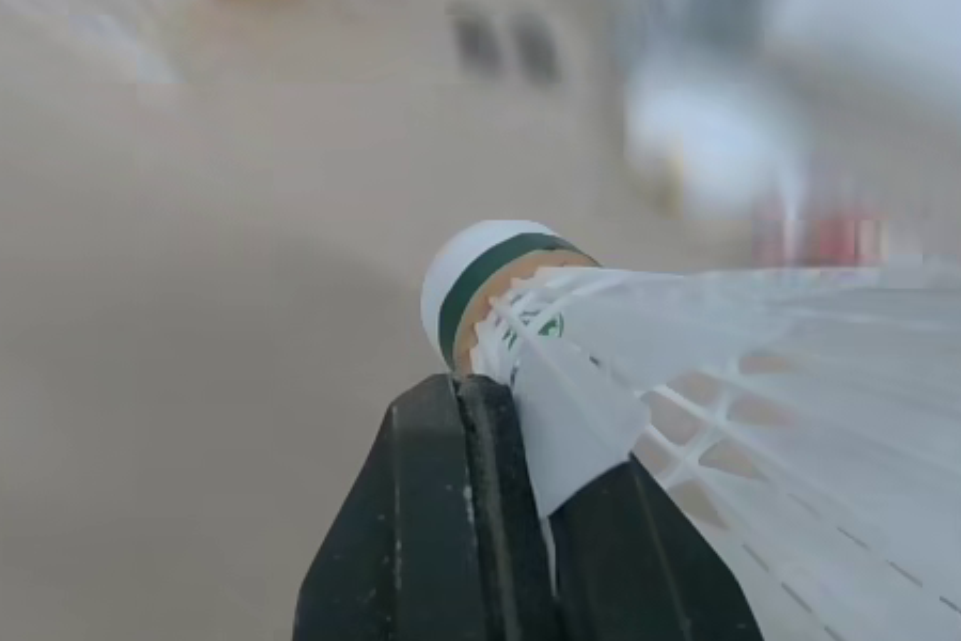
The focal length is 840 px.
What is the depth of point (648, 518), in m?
0.066
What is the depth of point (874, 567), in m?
0.104
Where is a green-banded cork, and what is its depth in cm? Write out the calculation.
Pixel: (498, 253)
Endpoints: (426, 333), (549, 230)
Span in pixels = sqrt((549 - 426)^2 + (333 - 230)^2) = 160 px
True span ≈ 2.3 cm
Depth = focal length * true span / span in pixels = 840 * 2.3 / 160 = 12.1 cm
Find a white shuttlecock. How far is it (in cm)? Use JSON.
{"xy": [863, 430], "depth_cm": 10.7}
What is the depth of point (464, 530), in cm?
6.4
